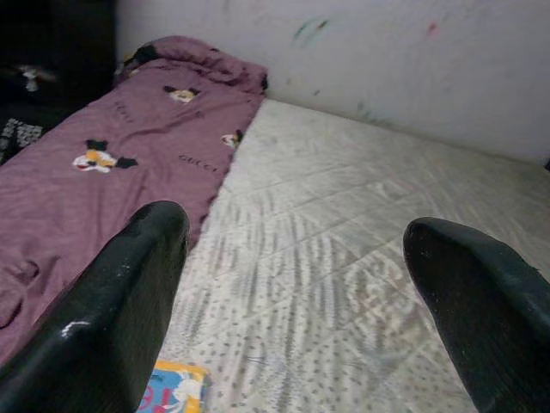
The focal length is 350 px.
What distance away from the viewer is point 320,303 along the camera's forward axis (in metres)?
0.59

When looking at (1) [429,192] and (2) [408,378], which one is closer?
(2) [408,378]

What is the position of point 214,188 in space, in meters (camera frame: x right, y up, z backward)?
(-0.139, 0.040, -0.776)

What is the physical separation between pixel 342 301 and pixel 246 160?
476 mm

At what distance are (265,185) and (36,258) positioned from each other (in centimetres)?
51.2

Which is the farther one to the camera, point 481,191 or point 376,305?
point 481,191

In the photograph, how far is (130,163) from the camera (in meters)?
0.77

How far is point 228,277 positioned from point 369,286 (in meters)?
0.26

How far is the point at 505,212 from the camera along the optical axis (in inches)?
41.20

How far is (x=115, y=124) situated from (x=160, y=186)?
10.98 inches

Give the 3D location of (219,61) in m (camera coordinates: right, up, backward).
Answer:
(-0.207, 0.520, -1.253)

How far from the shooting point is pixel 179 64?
1.25 metres

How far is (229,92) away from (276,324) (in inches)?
35.28

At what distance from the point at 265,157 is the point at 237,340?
572 mm

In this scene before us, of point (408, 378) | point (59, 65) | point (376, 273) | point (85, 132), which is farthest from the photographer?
point (59, 65)

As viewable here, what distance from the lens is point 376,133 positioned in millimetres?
1339

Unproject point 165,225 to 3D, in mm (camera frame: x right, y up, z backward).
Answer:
(-27, -5, -85)

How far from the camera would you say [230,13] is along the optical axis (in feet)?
4.08

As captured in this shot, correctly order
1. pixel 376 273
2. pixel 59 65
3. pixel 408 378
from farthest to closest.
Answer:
pixel 59 65
pixel 376 273
pixel 408 378

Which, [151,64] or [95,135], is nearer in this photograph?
[95,135]

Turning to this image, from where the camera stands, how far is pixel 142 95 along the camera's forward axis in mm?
1040

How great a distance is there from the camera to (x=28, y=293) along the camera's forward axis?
1.349 ft

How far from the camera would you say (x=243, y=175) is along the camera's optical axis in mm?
871
